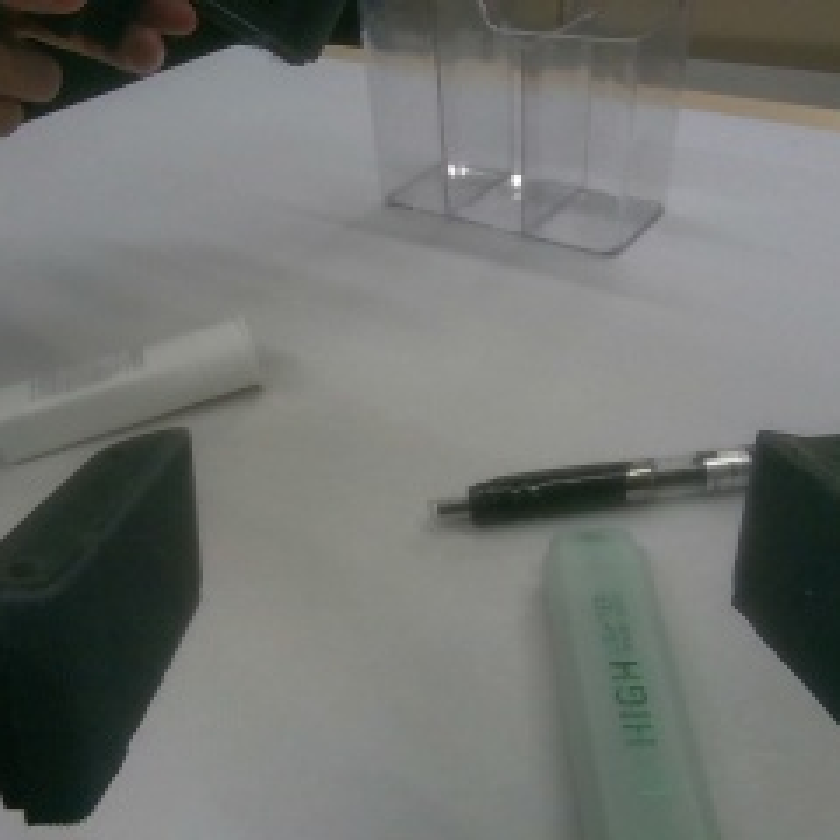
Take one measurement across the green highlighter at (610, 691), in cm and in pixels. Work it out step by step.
Actual size ~ 2.4 cm
Opposite edges: (563, 699), (676, 680)
Size in pixels = sqrt((676 - 563)**2 + (699 - 680)**2) = 115 px
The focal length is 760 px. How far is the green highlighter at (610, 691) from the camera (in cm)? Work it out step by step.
Distance = focal length * actual size / size in pixels = 760 * 2.4 / 115 = 15.9 cm
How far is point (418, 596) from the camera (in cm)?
19.9
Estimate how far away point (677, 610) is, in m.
0.188
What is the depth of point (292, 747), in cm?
17.0
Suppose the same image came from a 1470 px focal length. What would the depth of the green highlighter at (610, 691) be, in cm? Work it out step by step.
Distance = focal length * actual size / size in pixels = 1470 * 2.4 / 115 = 30.7 cm
